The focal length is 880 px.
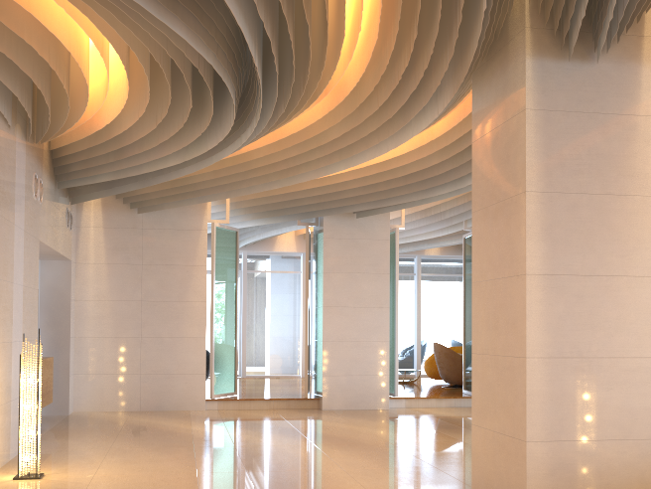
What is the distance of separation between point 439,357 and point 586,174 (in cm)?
1283

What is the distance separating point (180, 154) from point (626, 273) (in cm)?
612

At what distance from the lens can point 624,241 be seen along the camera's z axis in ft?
22.0

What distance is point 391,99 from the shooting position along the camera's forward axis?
30.3 ft

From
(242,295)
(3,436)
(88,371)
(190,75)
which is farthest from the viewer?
(242,295)

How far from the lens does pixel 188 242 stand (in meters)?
16.0

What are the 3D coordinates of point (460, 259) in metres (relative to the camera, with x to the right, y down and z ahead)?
(3.79, 0.44, 24.50)

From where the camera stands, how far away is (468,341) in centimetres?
1724

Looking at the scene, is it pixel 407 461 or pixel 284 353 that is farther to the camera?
pixel 284 353

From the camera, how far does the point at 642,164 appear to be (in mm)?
6801

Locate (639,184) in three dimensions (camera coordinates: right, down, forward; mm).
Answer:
(2433, -464, 6785)

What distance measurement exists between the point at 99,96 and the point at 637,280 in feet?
21.5

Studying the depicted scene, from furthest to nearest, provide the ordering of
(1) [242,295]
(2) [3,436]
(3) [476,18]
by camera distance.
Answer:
(1) [242,295] > (2) [3,436] > (3) [476,18]

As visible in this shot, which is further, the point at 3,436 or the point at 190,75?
the point at 3,436

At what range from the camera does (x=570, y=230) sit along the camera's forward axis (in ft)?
21.8

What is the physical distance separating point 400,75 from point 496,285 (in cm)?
225

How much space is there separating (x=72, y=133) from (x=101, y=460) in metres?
4.53

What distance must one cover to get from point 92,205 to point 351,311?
16.3ft

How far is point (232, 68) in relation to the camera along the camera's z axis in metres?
7.74

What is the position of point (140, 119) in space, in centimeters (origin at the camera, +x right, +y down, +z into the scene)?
(-223, -150, 1083)

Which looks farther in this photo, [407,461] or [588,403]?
[407,461]

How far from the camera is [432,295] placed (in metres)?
24.3

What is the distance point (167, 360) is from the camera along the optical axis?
51.6 feet
